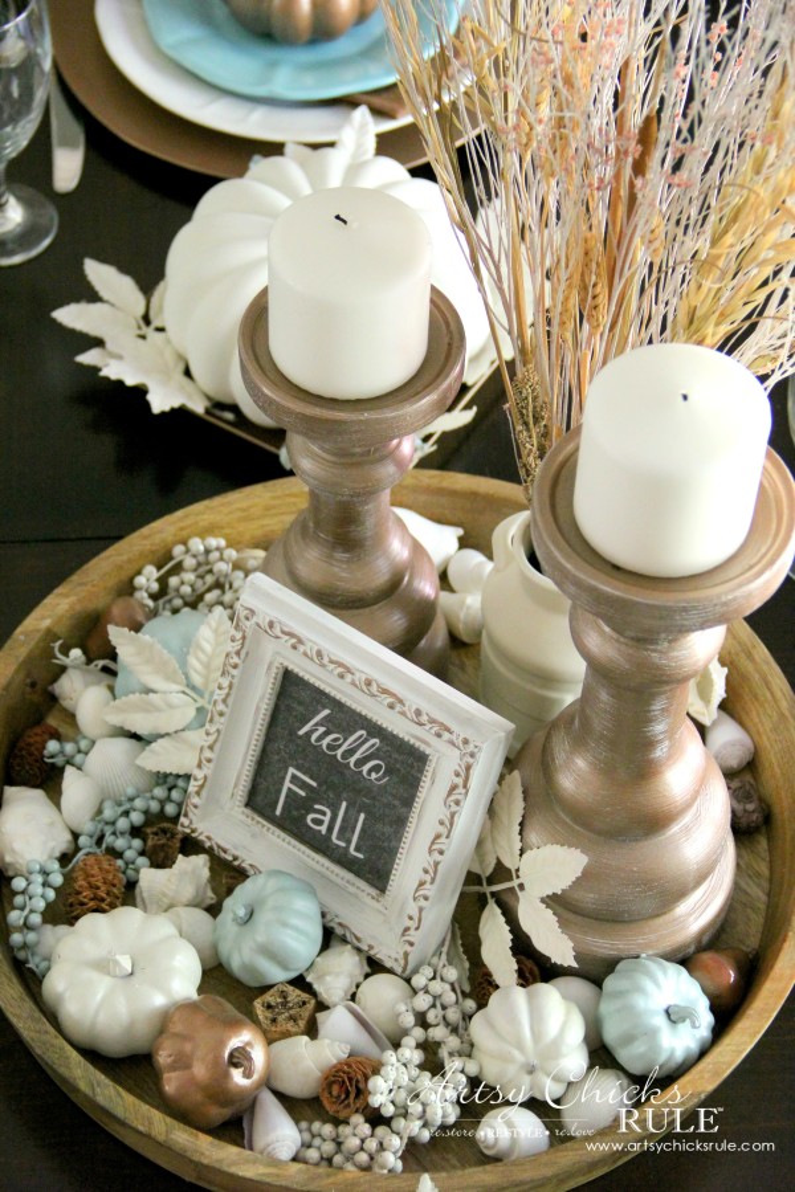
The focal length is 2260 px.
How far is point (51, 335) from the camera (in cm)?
136.0
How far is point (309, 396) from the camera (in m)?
0.971
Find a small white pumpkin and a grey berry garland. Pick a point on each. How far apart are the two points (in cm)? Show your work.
Small white pumpkin: pixel (240, 253), depth ≈ 127.2 cm
Grey berry garland: pixel (407, 1080), depth ≈ 98.8 cm
Difference across the image ≈ 41.5 cm
Depth difference = 127.2 − 98.8 = 28.4 cm
Distance = √(difference across the image² + depth difference²) = √(41.5² + 28.4²) = 50.3 cm
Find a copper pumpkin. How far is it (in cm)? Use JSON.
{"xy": [210, 1061], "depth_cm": 96.7}
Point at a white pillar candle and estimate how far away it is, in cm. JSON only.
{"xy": [669, 460], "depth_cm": 84.8}
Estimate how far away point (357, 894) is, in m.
1.037
